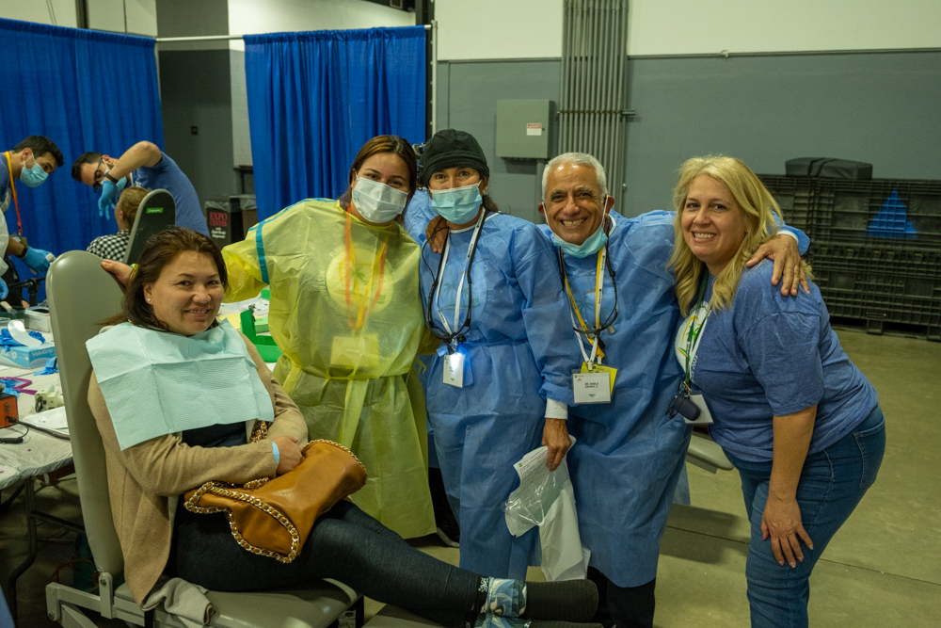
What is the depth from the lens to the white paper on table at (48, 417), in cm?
185.4
